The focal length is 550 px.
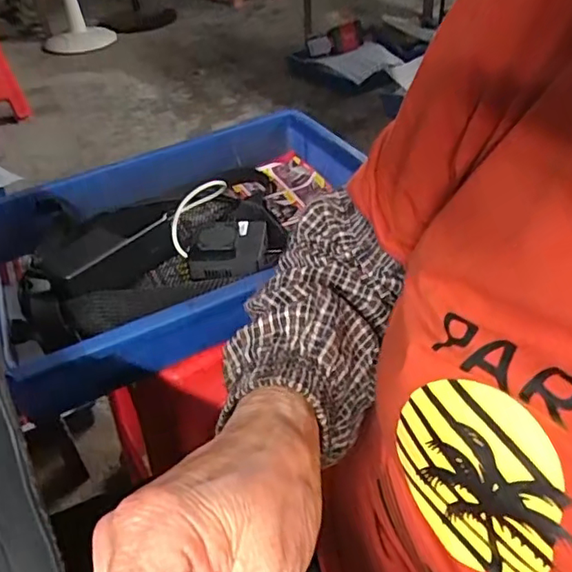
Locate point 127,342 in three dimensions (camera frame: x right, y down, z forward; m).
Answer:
(-0.126, 0.045, 0.439)

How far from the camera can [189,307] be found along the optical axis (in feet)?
1.500

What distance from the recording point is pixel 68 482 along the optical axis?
3.198 ft

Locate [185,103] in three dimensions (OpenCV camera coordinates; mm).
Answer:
(-448, -813, 2452)

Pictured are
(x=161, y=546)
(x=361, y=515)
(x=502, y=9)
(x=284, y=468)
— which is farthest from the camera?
(x=361, y=515)

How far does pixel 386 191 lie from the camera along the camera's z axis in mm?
298

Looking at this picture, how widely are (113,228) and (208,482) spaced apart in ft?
1.503

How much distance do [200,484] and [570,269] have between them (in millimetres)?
145

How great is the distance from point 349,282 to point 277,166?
1.461 ft

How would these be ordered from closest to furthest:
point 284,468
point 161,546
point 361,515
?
point 161,546
point 284,468
point 361,515

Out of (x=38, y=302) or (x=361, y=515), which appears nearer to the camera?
(x=361, y=515)

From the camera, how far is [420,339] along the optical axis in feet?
0.787

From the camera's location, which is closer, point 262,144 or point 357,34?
point 262,144

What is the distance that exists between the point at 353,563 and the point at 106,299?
314 millimetres

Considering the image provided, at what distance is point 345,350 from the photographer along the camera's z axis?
0.290 meters

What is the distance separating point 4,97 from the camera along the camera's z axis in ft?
7.855

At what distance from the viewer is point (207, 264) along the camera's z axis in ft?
1.834

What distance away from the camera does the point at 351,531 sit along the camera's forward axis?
0.300m

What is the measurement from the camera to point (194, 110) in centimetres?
249.6

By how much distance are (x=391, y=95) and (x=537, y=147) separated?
7.110 ft

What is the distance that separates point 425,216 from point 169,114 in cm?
228.0

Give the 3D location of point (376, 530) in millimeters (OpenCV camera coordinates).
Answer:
(48, 130, 294)

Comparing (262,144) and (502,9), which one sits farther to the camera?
(262,144)
